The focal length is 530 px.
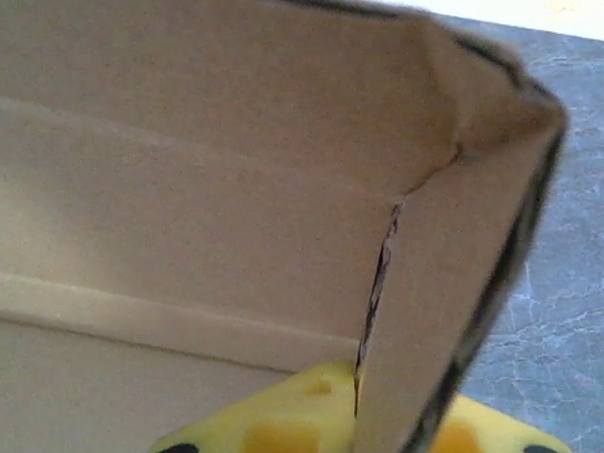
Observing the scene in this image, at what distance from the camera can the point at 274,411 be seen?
0.247 feet

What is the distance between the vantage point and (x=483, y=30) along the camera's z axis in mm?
371

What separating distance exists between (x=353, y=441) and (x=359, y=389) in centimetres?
1.4

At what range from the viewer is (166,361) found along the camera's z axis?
0.865 feet

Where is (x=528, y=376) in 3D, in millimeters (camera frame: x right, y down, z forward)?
(117, 77, 267)

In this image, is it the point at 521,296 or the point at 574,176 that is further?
the point at 574,176

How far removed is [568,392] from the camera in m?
0.263

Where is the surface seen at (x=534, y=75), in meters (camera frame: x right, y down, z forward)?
(0.163, -0.106, 0.351)

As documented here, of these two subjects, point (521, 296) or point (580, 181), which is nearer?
point (521, 296)

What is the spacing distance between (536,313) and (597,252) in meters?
0.056

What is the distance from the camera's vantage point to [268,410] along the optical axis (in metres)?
0.076

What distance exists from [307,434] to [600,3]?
15.11 inches

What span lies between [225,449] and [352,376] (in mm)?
26

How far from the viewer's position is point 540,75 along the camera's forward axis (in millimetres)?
351

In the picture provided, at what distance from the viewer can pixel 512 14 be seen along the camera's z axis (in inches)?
14.37

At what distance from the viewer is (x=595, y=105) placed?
0.338 meters

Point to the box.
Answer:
(164,178)
